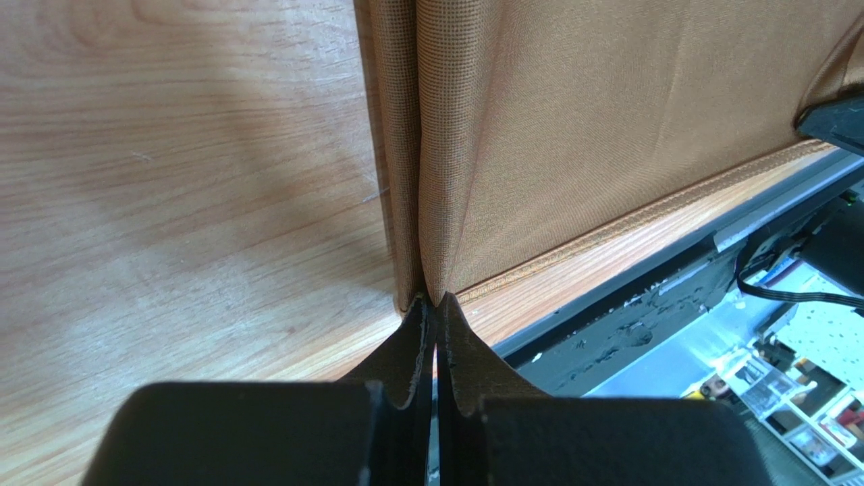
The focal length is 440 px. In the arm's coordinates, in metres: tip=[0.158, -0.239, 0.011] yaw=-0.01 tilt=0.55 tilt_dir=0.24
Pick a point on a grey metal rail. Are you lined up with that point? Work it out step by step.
Grey metal rail: pixel (649, 314)
Spot straight below the gripper: (426, 290)
Offset right in the image: about 0.184 m
Offset up in the image: about -0.135 m
Image right, in the arm's axes = (cos(yaw), sin(yaw)) = (cos(-0.01), sin(-0.01)) = (1.000, -0.010)
Image up, in the arm's axes = (-sin(yaw), cos(yaw)) = (0.010, 1.000)
Move = offset right * image right + offset up * image up = 0.184 * (1.000, -0.010) + (-0.135) * (0.010, 1.000) = (0.183, -0.137) m
Goal = tip + move = (0.158, -0.239) + (0.183, -0.137) = (0.341, -0.376) m
Length of the move = sqrt(0.183^2 + (-0.137)^2) = 0.229 m
Lined up (within 0.02 m)? 0.229 >= 0.02, so no
